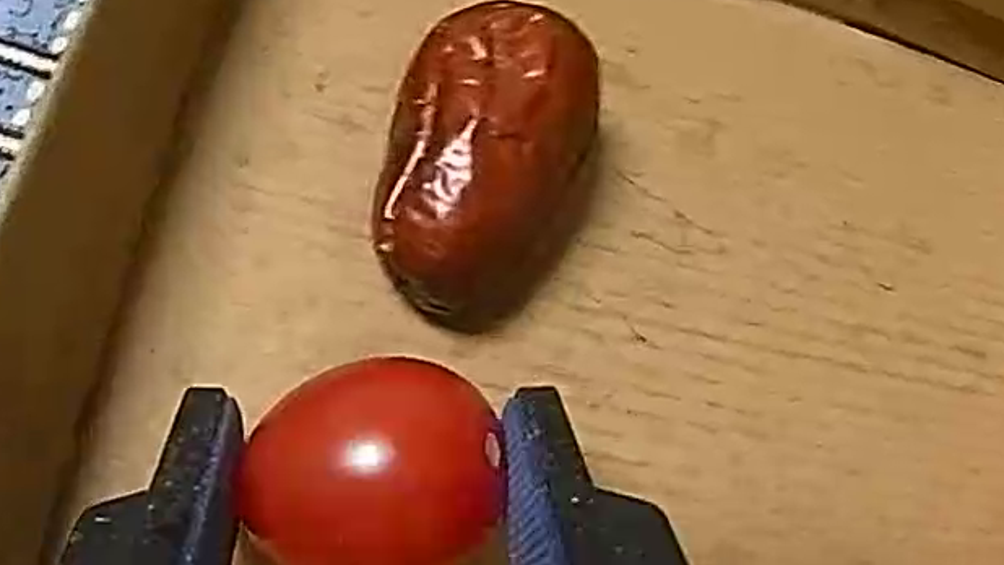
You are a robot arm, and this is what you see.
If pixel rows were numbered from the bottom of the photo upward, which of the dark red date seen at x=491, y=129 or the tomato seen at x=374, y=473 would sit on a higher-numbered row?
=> The dark red date.
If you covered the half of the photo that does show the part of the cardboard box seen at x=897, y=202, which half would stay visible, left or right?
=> Left.
